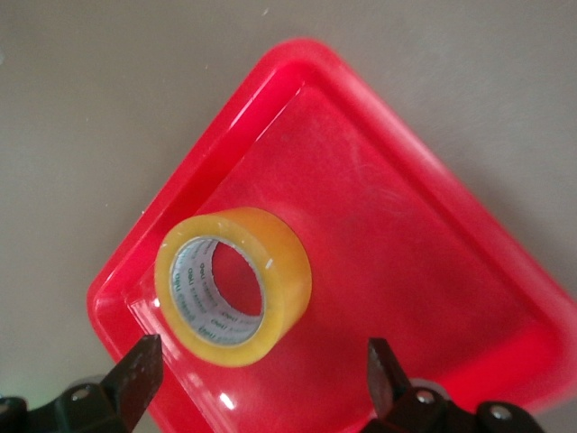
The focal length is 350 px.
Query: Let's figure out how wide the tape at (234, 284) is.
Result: About 11.9 centimeters across.
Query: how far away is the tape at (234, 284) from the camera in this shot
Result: It's 30.1 centimeters away.
